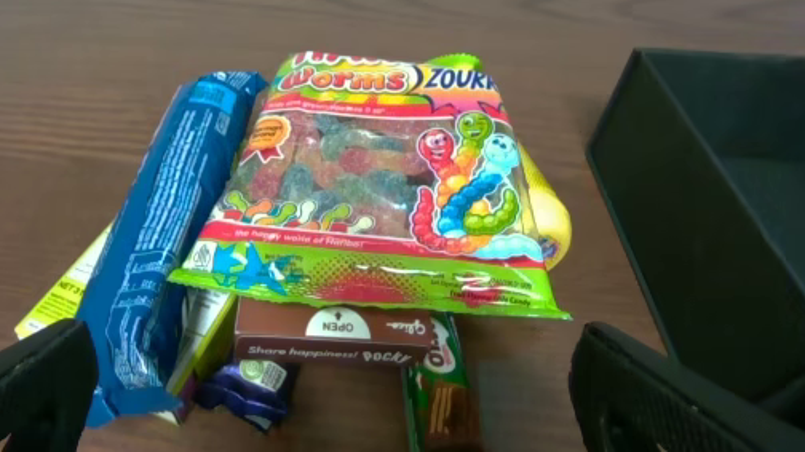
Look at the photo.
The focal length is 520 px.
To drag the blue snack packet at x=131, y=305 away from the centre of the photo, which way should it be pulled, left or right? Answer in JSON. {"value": "left"}
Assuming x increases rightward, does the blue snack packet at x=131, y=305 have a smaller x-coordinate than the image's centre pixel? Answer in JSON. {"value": "yes"}
